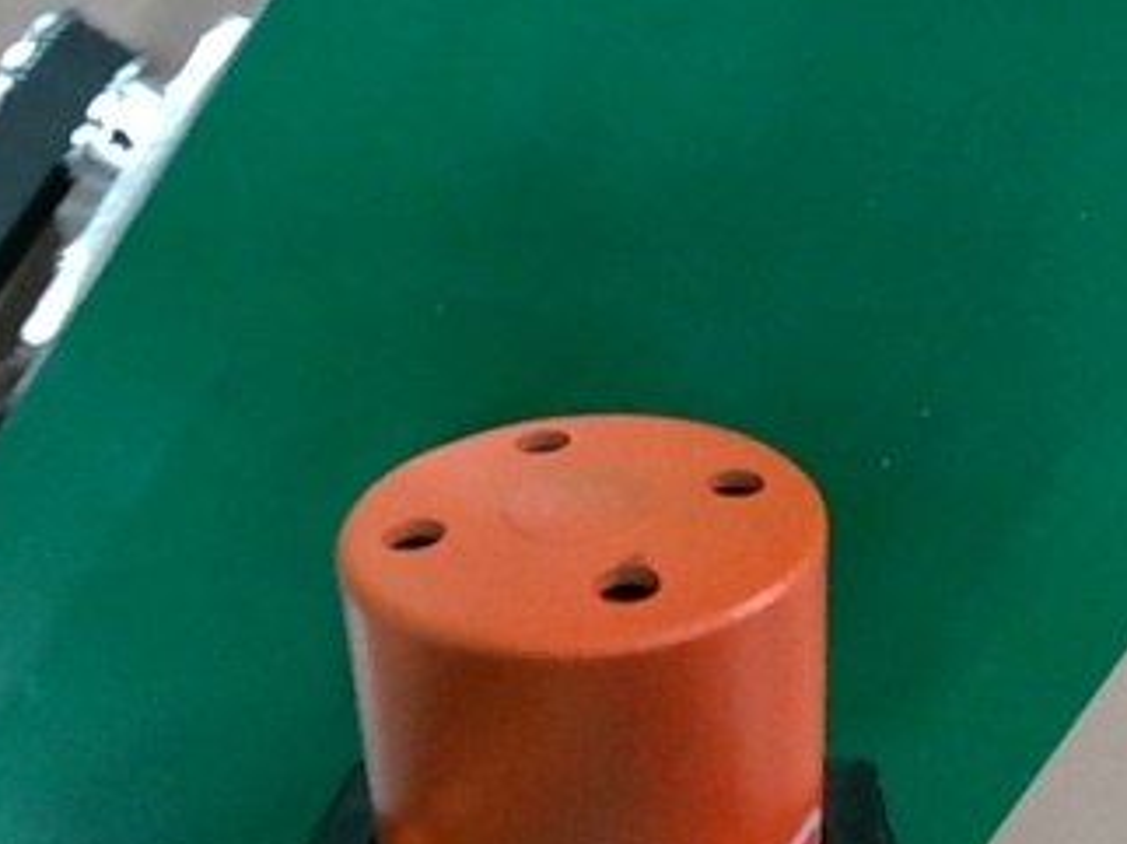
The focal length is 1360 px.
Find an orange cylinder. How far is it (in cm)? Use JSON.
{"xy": [586, 593], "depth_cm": 11.3}
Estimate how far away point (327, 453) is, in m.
0.17
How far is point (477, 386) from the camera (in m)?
0.17
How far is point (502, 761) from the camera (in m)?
0.11
